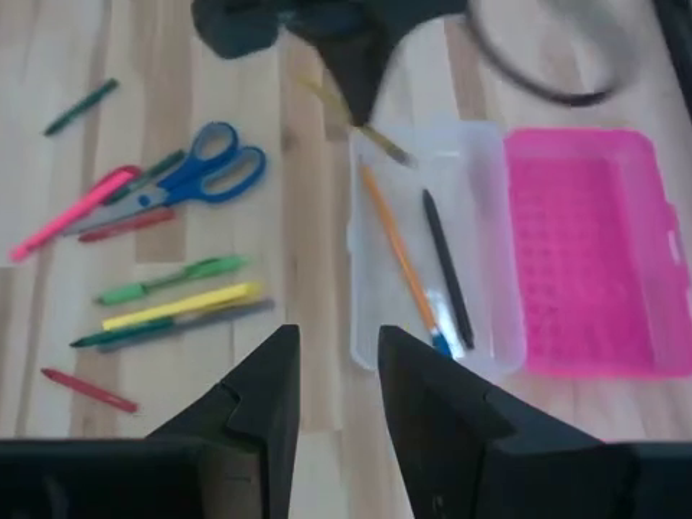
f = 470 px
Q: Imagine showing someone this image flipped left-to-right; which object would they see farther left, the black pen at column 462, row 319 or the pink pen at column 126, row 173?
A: The black pen.
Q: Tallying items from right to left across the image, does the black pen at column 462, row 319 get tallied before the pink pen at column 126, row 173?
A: Yes.
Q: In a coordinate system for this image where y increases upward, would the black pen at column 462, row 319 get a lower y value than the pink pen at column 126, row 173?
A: Yes.
